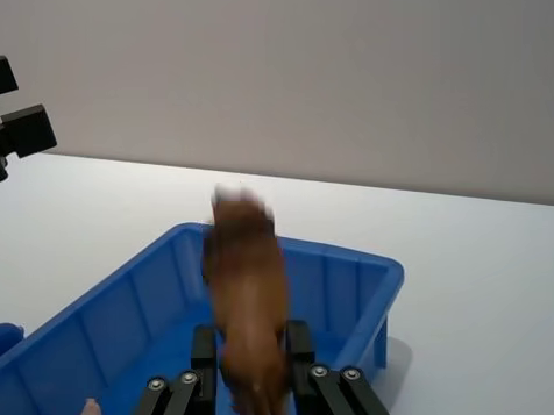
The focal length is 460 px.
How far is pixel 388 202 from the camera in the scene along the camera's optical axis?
0.51m

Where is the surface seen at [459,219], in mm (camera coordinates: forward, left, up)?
(470, -179, -12)

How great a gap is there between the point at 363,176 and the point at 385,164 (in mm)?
31

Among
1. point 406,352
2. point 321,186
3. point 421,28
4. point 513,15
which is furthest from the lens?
point 321,186

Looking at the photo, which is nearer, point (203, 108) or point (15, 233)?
point (15, 233)

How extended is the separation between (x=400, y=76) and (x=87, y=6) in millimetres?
439

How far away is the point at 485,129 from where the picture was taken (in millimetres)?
483

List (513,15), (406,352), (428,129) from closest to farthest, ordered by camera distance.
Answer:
1. (406,352)
2. (513,15)
3. (428,129)

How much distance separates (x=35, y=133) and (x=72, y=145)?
638 mm

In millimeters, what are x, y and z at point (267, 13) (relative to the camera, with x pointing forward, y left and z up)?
(528, 12, 222)

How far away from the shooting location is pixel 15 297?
417mm

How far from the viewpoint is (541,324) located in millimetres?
334

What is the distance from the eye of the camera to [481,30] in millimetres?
447

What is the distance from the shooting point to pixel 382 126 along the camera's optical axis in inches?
20.78

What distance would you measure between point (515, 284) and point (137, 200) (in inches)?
16.71

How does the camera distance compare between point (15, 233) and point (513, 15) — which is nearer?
point (513, 15)

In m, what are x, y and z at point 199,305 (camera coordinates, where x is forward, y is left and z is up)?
(0.374, 0.064, -0.081)

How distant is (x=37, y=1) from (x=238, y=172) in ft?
1.32

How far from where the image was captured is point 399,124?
1.704 ft

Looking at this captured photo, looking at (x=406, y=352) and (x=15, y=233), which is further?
(x=15, y=233)

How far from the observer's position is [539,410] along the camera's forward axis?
0.27 metres

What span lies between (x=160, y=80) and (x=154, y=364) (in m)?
0.43

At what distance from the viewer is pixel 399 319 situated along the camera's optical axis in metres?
0.35
